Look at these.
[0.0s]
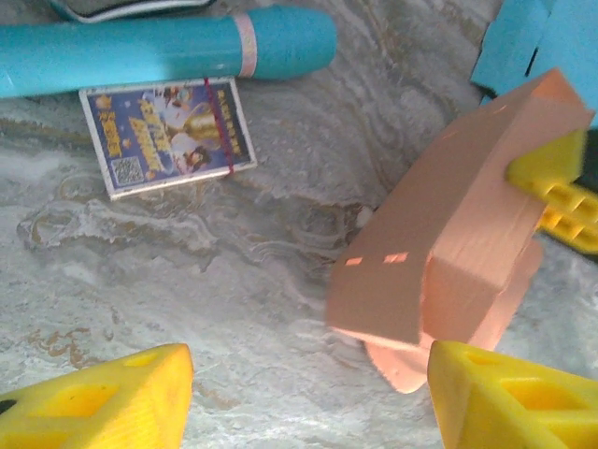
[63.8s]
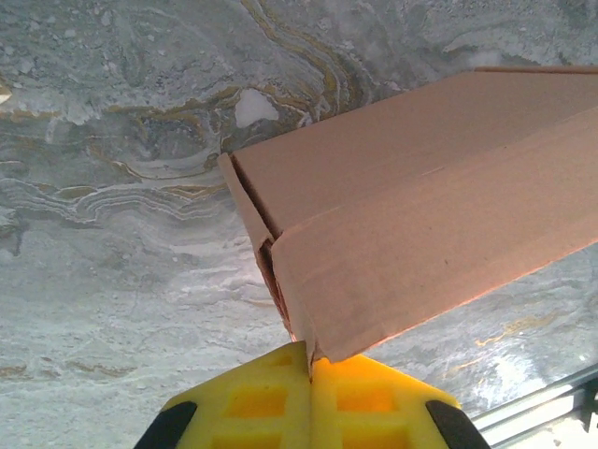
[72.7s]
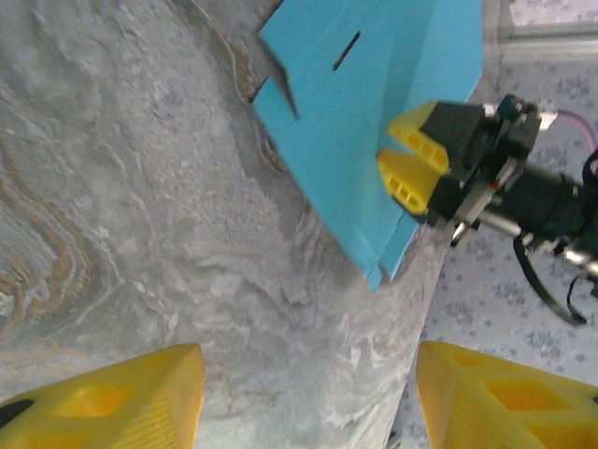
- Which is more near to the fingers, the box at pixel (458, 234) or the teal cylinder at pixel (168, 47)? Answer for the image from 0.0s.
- Should be the box.
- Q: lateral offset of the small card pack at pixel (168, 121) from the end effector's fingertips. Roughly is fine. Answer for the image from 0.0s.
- Something like 8 cm left.
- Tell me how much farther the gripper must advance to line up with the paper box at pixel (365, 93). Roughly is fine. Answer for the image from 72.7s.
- 23 cm in the pointing direction.
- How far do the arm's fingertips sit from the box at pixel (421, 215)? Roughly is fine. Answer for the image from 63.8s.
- Roughly 5 cm.
